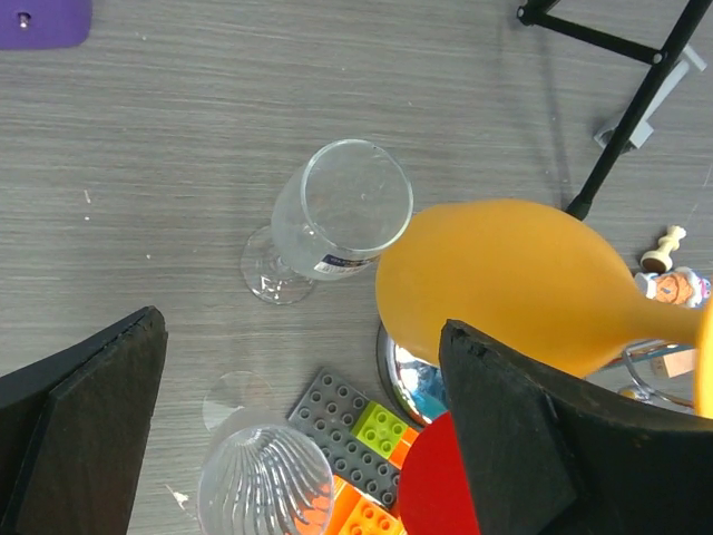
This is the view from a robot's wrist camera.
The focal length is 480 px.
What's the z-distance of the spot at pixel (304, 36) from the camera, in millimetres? Roughly 434 millimetres.
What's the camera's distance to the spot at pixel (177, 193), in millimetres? About 384 millimetres.
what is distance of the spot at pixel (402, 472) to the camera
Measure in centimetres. That's 22.0 centimetres.
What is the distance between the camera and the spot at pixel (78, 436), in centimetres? That's 8.8 centimetres.
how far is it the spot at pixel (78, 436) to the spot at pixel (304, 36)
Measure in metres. I get 0.424 metres.
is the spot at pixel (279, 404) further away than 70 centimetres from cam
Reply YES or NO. NO
